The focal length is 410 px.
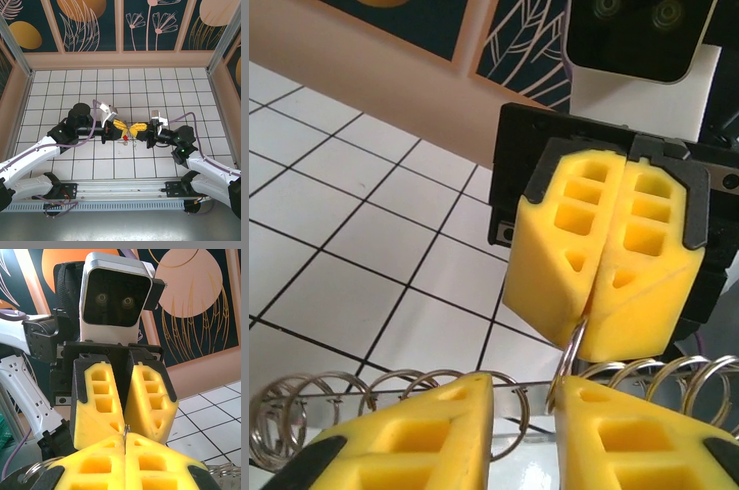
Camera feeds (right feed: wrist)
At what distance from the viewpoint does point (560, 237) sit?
0.10 meters

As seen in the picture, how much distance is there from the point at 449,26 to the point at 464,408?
2.159 ft

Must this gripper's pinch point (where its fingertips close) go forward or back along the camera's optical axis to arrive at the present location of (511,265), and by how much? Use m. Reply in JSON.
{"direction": "forward", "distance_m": 0.020}

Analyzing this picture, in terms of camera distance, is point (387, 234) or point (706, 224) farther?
point (387, 234)

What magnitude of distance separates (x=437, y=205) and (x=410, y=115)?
0.24m

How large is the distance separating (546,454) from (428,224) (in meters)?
0.30

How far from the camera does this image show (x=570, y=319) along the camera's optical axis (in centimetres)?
9.2

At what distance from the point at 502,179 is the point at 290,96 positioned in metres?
0.59

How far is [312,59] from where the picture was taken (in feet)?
2.29

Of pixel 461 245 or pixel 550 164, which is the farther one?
pixel 461 245

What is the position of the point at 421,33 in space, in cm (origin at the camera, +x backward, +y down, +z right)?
(-63.5, -32.9, -11.3)

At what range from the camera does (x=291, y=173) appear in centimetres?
50.8

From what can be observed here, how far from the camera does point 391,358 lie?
37.7 cm

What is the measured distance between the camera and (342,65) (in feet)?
2.26

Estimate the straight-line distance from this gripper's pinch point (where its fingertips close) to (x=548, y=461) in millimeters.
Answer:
308

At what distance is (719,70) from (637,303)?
0.507 feet

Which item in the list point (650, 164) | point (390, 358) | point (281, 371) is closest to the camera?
point (650, 164)

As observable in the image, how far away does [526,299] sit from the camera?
10.8 cm

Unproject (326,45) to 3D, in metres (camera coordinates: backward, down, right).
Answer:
(-0.678, -0.328, -0.275)

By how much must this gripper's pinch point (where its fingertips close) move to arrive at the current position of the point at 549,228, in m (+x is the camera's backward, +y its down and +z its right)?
(-0.009, -0.039, 0.007)

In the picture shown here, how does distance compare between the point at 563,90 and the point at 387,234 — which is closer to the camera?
the point at 387,234

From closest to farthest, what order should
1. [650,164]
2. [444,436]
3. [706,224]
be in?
1. [444,436]
2. [706,224]
3. [650,164]

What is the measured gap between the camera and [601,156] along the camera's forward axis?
0.409ft

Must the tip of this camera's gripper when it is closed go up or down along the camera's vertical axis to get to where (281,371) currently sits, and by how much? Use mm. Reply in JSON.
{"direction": "down", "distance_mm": 69}

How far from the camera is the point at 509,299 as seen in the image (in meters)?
0.12

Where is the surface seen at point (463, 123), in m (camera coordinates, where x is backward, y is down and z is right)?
(-0.699, -0.208, -0.053)

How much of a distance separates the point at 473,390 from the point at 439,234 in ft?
1.45
